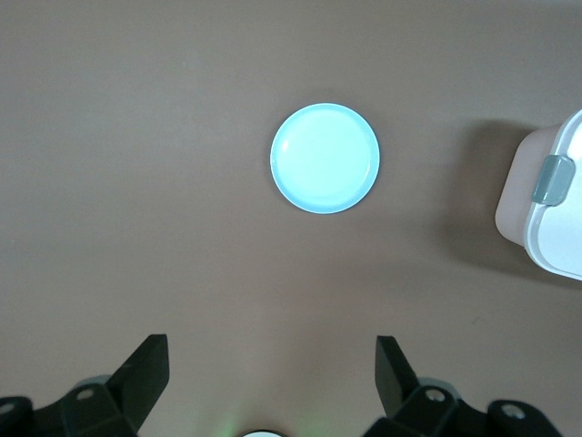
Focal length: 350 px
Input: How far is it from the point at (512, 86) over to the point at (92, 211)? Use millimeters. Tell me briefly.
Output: Looks like 772 mm.
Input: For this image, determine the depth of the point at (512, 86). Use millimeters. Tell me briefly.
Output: It's roughly 589 mm from the lens.
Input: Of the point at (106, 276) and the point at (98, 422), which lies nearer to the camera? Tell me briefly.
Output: It looks like the point at (98, 422) is nearer.
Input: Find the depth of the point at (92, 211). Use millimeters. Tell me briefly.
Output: Maybe 647 mm.
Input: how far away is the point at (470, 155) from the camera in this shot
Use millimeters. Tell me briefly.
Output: I'd say 609 mm.
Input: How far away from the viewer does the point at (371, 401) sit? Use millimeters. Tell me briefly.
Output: About 691 mm.
